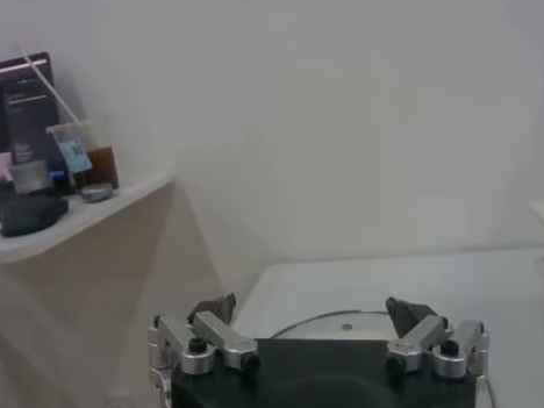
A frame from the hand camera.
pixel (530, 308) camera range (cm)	46
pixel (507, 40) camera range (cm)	54
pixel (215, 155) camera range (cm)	73
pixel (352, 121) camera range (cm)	64
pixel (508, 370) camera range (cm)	38
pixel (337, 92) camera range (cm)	63
